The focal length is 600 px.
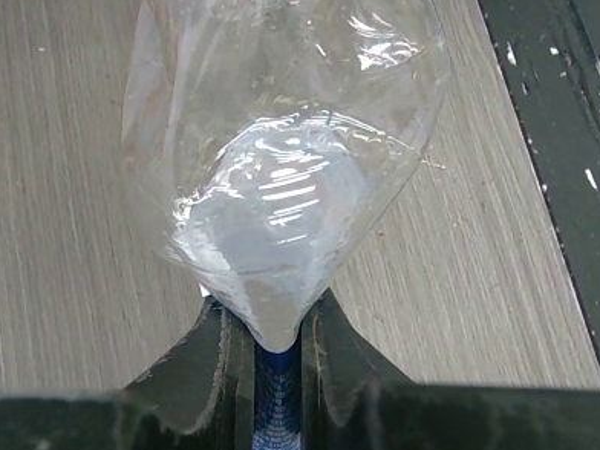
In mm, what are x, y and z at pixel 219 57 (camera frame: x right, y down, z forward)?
(-13, -27, 97)

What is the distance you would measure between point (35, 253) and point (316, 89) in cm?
30.2

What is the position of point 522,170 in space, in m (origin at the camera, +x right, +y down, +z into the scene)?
(0.136, -0.033, 0.369)

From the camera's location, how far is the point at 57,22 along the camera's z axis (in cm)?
39.3

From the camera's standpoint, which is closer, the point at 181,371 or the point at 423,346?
the point at 181,371

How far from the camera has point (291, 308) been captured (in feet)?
0.332

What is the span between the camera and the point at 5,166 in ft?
1.205

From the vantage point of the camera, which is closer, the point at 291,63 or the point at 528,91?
the point at 291,63

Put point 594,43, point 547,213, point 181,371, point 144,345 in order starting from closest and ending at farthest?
1. point 181,371
2. point 144,345
3. point 547,213
4. point 594,43

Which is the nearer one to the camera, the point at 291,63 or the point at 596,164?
the point at 291,63

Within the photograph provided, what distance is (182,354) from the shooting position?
0.311 ft

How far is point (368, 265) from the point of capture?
0.353 metres

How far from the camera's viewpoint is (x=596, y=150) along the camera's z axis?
0.372 meters

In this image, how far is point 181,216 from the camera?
0.097 meters

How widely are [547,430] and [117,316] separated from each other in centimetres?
33.6

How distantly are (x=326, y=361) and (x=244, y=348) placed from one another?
20mm

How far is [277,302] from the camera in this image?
0.328 feet

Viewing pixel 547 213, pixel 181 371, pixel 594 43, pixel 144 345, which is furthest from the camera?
pixel 594 43

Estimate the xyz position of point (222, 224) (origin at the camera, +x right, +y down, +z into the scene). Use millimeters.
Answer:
(-12, 0, 97)

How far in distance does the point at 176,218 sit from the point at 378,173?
0.035 m

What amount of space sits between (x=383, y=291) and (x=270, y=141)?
262mm

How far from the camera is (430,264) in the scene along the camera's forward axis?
353 millimetres

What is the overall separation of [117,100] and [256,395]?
0.998 ft
